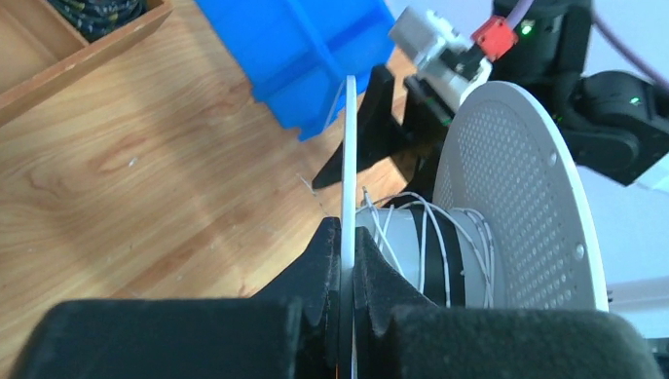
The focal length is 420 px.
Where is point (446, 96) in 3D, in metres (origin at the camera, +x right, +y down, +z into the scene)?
(0.077, -0.063, 0.284)

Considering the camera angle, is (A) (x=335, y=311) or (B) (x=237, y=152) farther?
(B) (x=237, y=152)

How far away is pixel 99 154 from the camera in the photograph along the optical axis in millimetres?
335

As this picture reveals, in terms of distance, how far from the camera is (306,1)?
510 millimetres

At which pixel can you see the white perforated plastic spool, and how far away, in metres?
[513,203], 0.146 metres

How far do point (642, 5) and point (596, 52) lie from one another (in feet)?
0.28

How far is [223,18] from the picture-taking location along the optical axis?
42.2cm

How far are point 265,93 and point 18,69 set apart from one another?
206 millimetres

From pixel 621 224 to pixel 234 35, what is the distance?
739 mm

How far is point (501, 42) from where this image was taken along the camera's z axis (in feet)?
0.90

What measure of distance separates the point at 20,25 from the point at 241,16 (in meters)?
0.18

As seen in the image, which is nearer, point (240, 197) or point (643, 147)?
point (643, 147)

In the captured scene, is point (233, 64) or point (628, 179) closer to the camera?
point (628, 179)

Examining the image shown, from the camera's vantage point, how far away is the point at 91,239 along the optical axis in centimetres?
31.8

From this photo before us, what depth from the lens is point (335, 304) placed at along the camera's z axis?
0.08 m

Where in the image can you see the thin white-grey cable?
(423, 249)

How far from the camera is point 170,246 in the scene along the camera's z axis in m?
0.36

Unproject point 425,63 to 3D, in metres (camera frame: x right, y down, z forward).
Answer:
(0.056, -0.077, 0.255)

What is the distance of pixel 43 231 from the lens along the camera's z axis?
0.30m
